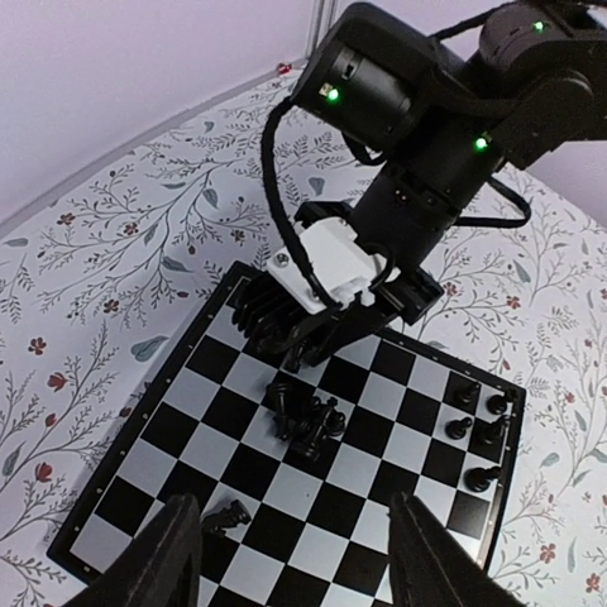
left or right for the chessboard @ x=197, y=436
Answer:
Left
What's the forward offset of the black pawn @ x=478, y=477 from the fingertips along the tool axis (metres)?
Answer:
0.133m
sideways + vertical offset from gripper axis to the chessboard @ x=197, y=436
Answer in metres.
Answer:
Left 0.067m, down 0.121m
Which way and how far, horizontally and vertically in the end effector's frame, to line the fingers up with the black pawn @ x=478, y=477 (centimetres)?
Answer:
Right 13.4cm, down 15.1cm
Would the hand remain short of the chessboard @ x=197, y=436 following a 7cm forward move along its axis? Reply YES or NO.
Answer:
YES
